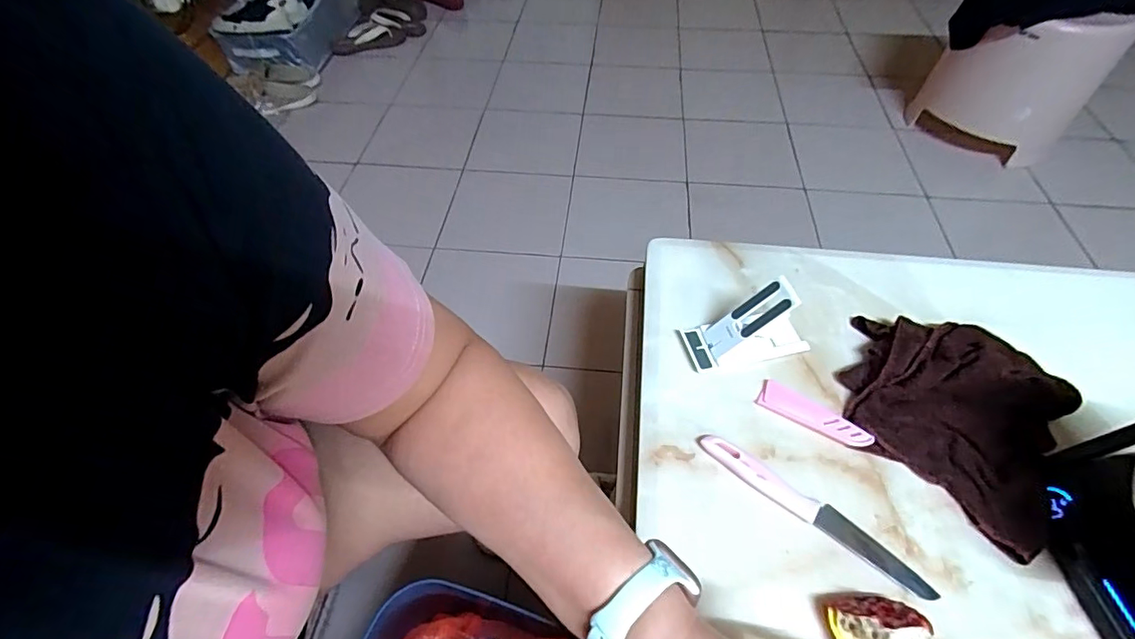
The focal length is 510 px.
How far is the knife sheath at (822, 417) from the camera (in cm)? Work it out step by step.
Opposite edges: (761, 389), (872, 445)
Actual size across the line of sight ≈ 11.3 cm
Size in the image = √((872 - 761)² + (445 - 389)²) = 124 px
Distance from the camera = focal length × actual size / size in the image = 510 × 11.3 / 124 = 46.5 cm
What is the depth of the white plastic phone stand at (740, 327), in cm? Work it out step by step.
Opposite edges: (689, 359), (800, 300)
Actual size across the line of sight ≈ 12.0 cm
Size in the image = √((800 - 689)² + (359 - 300)²) = 126 px
Distance from the camera = focal length × actual size / size in the image = 510 × 12.0 / 126 = 48.6 cm
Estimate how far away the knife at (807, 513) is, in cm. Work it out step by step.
Opposite edges: (699, 436), (939, 595)
Actual size across the line of sight ≈ 23.4 cm
Size in the image = √((939 - 699)² + (595 - 436)²) = 288 px
Distance from the camera = focal length × actual size / size in the image = 510 × 23.4 / 288 = 41.4 cm
